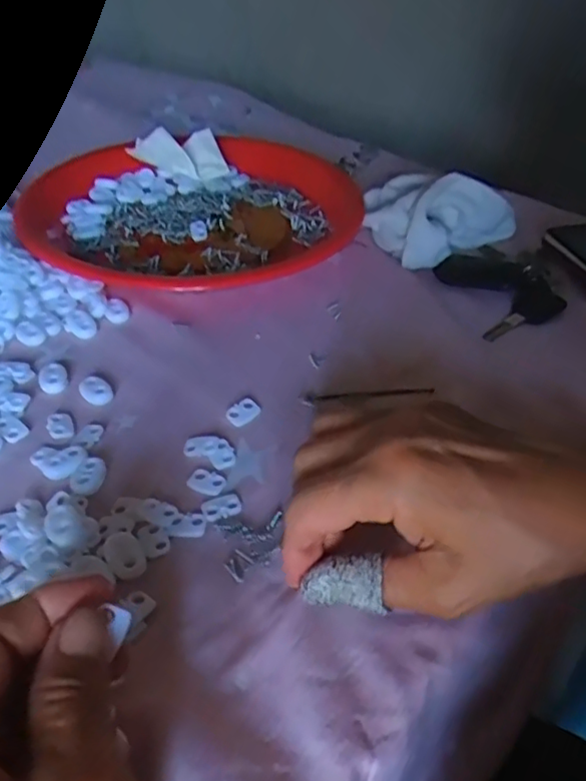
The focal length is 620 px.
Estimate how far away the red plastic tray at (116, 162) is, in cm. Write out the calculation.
Opposite edges: (14, 228), (363, 203)
Real size ≈ 27.6 cm
Size in the image = √((363 - 14)² + (228 - 203)²) = 350 px
Depth = focal length × real size / size in the image = 620 × 27.6 / 350 = 48.9 cm
